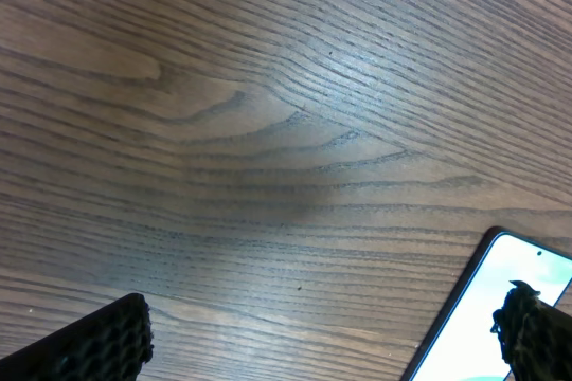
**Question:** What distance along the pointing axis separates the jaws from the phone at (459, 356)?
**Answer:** About 0.095 m, forward only.

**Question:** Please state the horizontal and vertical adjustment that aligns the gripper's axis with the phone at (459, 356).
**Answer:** 0.101 m to the right and 0.138 m down, roughly.

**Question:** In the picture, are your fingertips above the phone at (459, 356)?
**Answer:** Yes.

